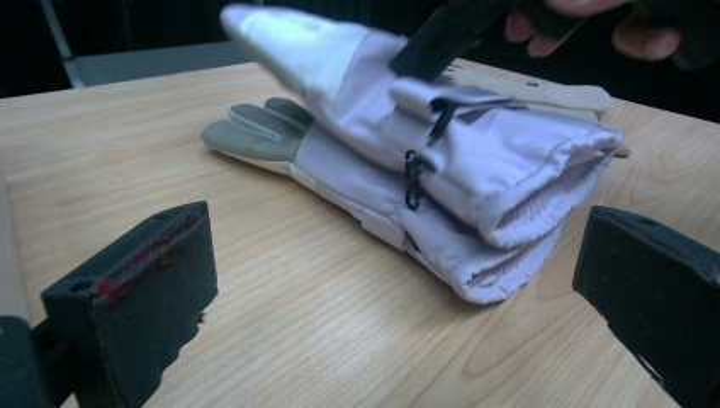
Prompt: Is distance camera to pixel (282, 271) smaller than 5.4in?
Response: no

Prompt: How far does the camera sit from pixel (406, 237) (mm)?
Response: 180mm or so.

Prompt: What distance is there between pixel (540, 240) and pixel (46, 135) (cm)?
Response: Roughly 37.5cm in a straight line.

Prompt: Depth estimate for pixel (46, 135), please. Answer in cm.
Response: Roughly 29.9cm.

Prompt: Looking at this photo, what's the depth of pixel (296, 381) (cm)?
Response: Its depth is about 13.4cm.

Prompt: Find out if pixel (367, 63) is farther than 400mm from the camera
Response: no

